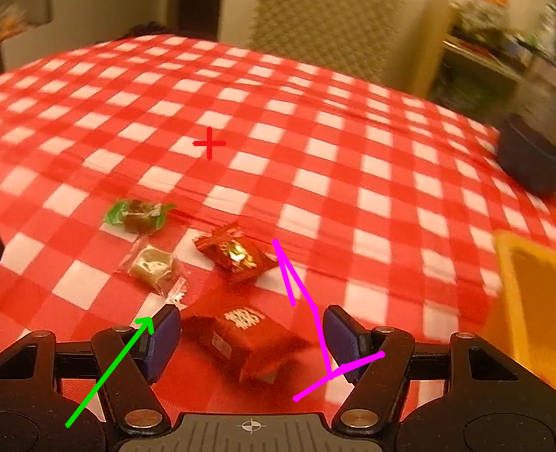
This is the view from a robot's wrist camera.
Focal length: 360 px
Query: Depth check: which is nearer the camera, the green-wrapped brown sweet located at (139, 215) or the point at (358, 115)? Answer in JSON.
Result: {"answer": "green-wrapped brown sweet located at (139, 215)"}
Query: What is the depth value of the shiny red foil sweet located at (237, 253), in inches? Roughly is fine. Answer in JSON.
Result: {"answer_in": 8}
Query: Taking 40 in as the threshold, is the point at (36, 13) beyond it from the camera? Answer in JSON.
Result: {"answer": true}
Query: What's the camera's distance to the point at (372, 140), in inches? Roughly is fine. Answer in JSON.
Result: {"answer_in": 15}
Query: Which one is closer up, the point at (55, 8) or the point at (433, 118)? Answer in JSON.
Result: {"answer": "point at (433, 118)"}
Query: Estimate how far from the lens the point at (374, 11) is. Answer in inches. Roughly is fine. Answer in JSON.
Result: {"answer_in": 36}
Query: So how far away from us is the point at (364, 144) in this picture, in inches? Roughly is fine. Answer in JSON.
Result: {"answer_in": 14}
